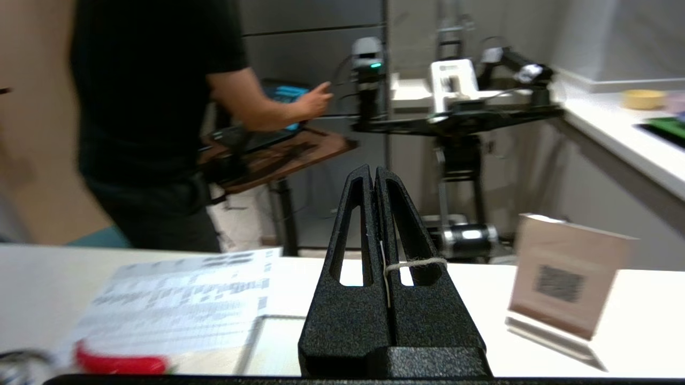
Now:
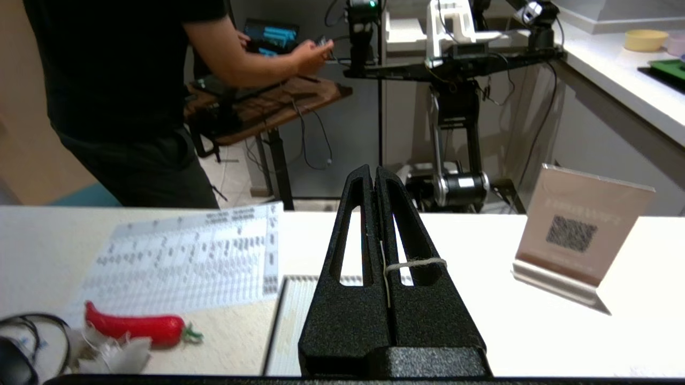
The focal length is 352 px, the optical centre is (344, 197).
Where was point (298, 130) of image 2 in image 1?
[305, 182]
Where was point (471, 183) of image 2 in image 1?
[477, 235]
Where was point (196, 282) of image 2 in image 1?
[185, 324]
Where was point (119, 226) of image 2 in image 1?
[121, 267]
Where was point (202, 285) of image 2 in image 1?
[190, 327]
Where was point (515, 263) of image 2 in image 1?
[508, 316]
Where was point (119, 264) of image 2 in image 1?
[115, 304]
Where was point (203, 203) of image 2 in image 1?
[207, 247]
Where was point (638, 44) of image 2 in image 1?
[635, 103]
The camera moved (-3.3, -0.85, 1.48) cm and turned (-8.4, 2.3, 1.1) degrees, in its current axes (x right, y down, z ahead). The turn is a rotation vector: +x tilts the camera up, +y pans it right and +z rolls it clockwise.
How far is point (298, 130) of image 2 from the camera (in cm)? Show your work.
In image 1: (305, 182)
Lens distortion: small
Without the rotation = (305, 182) rotated by (8.4, -2.3, -1.1) degrees = (289, 130)
Disparity in x = 289 - 298 = -9 px, too small to triangulate
Depth by eye ≈ 180.6 cm
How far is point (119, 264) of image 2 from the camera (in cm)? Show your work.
In image 1: (115, 304)
Lens distortion: small
Without the rotation = (115, 304) rotated by (8.4, -2.3, -1.1) degrees = (104, 256)
Disparity in x = 104 - 119 = -15 px
Pixels from centre = 104 - 344 = -240 px
Depth = (focal length * move right - pixels from centre * move ahead) / disparity = (352 * (-3.3) - (-240) * 1.48) / (-15) = (-1161.6 - (-355.2)) / (-15) = -806.4 / (-15) = 53.8 cm
